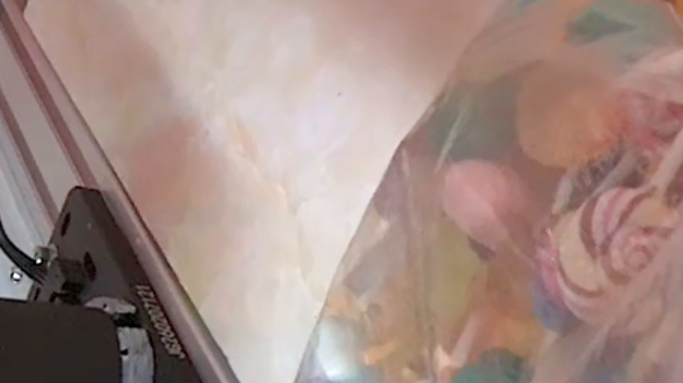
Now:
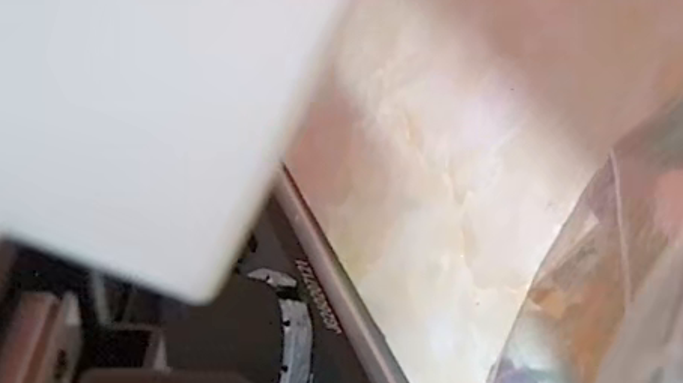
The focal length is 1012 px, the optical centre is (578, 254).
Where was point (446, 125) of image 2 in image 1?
[277, 135]
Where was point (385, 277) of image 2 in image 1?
[225, 297]
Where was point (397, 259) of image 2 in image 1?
[235, 277]
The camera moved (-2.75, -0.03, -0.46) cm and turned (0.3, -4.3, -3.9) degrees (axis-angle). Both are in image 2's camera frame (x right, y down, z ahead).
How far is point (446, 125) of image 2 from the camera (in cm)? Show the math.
Match in image 1: (277, 135)
Lens distortion: small, but non-square pixels can throw off triangulation
Depth by eye ≈ 36.5 cm
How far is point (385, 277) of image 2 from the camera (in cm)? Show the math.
Match in image 1: (225, 297)
Lens distortion: small
Without the rotation = (225, 297) rotated by (-0.3, 4.3, 3.9) degrees = (306, 280)
Shift in x = 306 − 385 = -79 px
Pixels from centre = 306 − 578 = -272 px
Depth = (focal length × move right − pixels from centre × move ahead) / shift = (1012 × (-2.75) − (-272) × (-0.46)) / (-79) = (-2783 − 125.12) / (-79) = -2908.12 / (-79) = 36.8 cm
